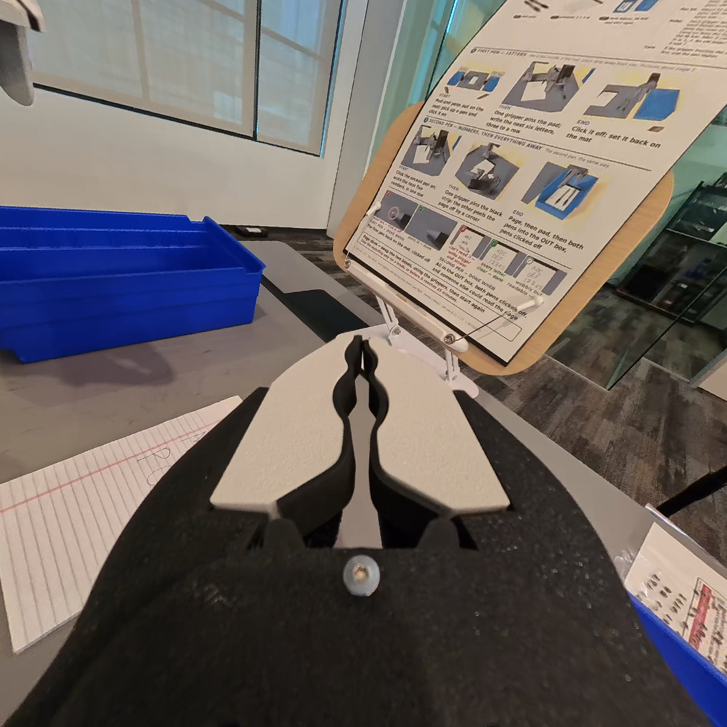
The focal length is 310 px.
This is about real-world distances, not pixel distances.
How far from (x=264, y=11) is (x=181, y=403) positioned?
331.4 centimetres

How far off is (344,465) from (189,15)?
10.660 ft

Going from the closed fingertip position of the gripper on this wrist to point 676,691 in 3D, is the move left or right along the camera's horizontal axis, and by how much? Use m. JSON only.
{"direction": "right", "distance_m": 0.043}

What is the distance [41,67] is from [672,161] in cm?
300.7

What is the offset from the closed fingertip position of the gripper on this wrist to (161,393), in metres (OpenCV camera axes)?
(-0.231, 0.045, 0.206)

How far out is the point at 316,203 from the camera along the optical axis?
11.056 ft

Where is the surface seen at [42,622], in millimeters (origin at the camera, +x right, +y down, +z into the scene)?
(-201, 162, 191)

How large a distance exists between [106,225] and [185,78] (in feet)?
8.710

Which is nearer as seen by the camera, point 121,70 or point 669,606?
point 669,606

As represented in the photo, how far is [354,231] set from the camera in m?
0.448

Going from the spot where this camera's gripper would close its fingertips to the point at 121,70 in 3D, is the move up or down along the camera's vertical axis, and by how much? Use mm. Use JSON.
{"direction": "up", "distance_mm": 1873}

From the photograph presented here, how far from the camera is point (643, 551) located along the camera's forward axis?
351 mm

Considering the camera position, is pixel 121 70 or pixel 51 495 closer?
pixel 51 495

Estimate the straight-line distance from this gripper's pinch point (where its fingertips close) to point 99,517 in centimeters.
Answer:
26.4

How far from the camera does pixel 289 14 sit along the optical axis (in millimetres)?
2353

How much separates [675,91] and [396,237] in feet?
0.890

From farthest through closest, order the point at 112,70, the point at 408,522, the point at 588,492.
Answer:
1. the point at 112,70
2. the point at 588,492
3. the point at 408,522

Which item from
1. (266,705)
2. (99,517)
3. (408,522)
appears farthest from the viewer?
(99,517)

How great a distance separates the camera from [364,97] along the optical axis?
2.851 m

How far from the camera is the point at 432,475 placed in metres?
0.069

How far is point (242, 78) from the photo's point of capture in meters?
2.386

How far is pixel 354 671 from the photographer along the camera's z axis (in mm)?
39

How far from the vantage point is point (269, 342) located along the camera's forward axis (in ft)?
1.563

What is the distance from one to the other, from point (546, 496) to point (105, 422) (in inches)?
15.06

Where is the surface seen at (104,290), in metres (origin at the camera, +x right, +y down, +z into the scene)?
(-0.282, -0.079, 0.332)

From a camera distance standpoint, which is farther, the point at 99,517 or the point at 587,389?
the point at 587,389

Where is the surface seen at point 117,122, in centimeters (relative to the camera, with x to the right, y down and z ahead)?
(-164.2, -161.0, 203.7)
